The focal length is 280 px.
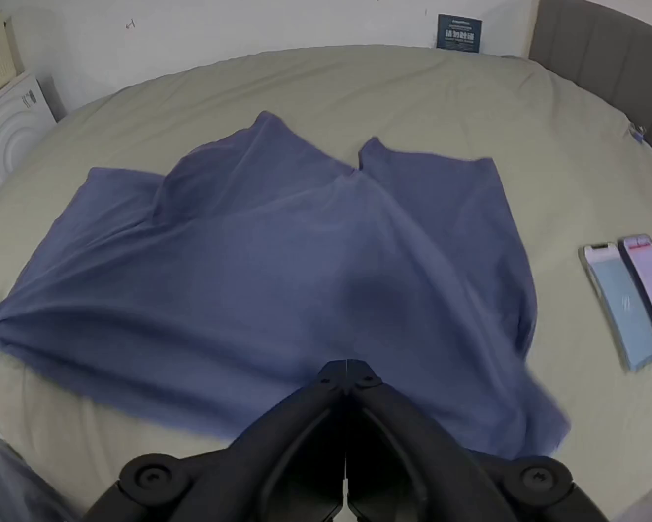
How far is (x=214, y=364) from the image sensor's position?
0.611ft

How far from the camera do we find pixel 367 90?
0.437 metres

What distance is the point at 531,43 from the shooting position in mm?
605

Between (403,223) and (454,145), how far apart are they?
0.186 metres

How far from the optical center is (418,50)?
66.0 centimetres

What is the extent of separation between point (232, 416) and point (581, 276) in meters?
0.336

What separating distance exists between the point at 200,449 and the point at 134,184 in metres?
0.341

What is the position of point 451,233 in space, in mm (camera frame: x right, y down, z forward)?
(117, -25, 244)

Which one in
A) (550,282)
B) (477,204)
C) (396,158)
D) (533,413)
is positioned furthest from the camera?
(396,158)

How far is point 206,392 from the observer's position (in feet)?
0.571

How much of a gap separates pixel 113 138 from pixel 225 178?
16.75 inches

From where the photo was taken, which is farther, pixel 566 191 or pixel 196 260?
pixel 566 191

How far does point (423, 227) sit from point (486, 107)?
33.2 centimetres

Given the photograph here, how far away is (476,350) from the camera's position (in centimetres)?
17.2

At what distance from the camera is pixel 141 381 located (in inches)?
6.94

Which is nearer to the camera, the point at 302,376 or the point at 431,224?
the point at 302,376

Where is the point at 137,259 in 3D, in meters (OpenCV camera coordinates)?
(-0.192, 0.001, 0.245)

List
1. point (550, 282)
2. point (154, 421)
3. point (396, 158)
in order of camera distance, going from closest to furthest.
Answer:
point (154, 421) < point (550, 282) < point (396, 158)

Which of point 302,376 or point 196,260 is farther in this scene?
point 196,260

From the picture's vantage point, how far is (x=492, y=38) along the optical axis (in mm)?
701

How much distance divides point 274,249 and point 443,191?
185 millimetres

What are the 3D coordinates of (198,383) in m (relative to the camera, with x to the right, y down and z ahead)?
(-0.092, 0.088, 0.177)

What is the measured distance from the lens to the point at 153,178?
0.326 meters
